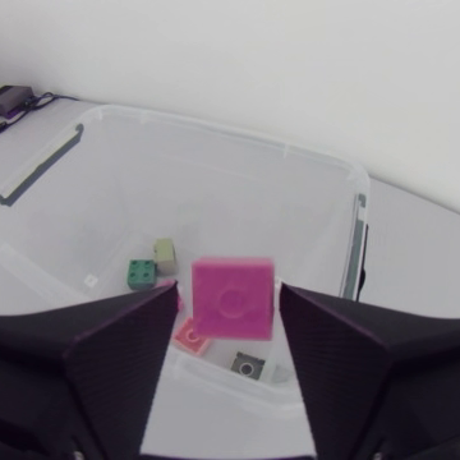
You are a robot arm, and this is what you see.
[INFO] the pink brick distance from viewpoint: 0.121 m.
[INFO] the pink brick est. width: 0.035 m.
